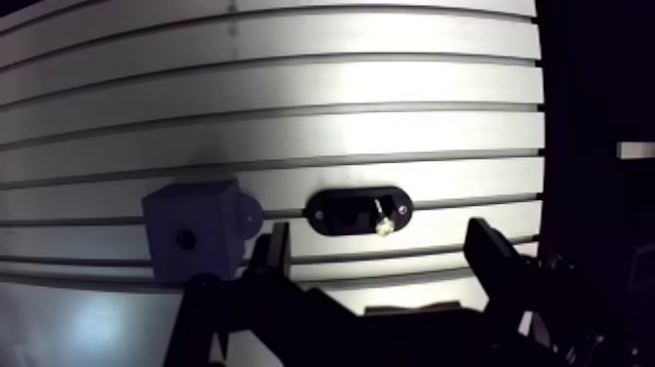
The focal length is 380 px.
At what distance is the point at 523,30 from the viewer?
0.334 meters

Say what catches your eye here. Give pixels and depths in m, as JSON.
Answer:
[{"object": "black oval holder", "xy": [359, 211], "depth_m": 0.350}, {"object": "small silver bolt", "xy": [383, 226], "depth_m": 0.321}]

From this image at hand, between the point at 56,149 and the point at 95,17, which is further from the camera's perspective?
the point at 56,149

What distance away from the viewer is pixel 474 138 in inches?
14.06

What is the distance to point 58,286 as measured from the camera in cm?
37.7

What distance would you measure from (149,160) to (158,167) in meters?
0.012

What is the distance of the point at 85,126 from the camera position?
35.2 centimetres

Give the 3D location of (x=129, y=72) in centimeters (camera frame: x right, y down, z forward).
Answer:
(-19.2, -11.9, 34.3)

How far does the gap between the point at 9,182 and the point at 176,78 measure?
27.5 centimetres

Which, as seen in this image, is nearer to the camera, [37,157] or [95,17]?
[95,17]

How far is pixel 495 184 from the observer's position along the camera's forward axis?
0.366 m

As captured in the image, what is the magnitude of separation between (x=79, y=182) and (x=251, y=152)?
8.24 inches

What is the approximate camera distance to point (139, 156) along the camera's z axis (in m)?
0.359

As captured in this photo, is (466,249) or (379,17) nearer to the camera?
(466,249)

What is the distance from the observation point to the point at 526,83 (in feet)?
1.133

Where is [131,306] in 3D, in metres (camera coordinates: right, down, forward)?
(-0.210, 0.138, 0.378)

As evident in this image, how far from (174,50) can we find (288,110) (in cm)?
13.2

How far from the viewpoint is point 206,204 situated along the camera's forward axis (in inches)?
11.72
